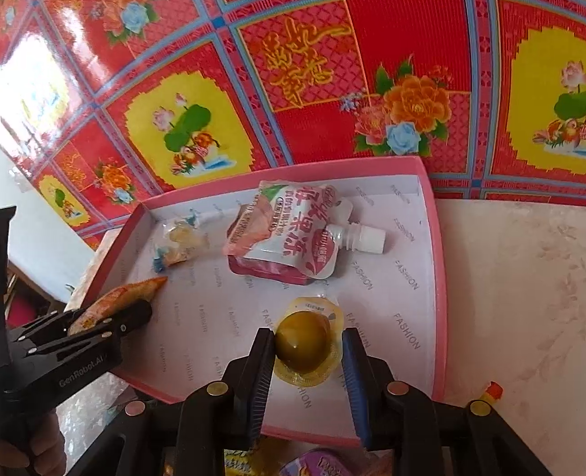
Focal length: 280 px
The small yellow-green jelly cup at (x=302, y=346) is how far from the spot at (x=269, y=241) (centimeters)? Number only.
7.2
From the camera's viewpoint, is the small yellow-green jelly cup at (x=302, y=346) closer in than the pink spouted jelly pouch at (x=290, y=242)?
Yes.
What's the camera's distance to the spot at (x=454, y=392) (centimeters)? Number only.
10.2
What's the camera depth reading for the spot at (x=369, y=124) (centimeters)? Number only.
16.7
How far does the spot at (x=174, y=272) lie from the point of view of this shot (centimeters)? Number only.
22.5
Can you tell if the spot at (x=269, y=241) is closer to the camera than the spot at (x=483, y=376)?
No.
